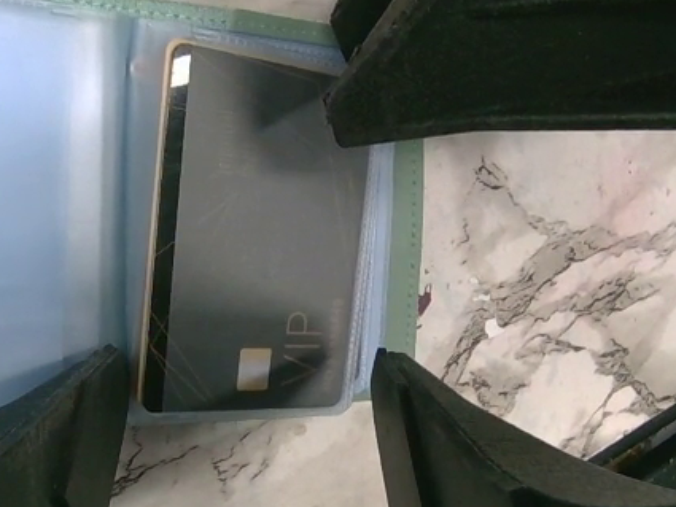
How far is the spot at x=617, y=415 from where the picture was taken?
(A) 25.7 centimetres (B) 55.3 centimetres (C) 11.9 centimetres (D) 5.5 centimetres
(A) 25.7 centimetres
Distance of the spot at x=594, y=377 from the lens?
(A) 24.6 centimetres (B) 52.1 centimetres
(A) 24.6 centimetres
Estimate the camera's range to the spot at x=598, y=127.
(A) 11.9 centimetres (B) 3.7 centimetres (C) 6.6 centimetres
(A) 11.9 centimetres
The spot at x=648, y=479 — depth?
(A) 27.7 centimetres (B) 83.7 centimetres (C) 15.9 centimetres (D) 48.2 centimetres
(A) 27.7 centimetres
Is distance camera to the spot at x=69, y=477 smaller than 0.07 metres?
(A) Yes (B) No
(B) No
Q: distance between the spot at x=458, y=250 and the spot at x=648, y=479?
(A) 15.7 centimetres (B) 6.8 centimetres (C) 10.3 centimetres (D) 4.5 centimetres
(A) 15.7 centimetres
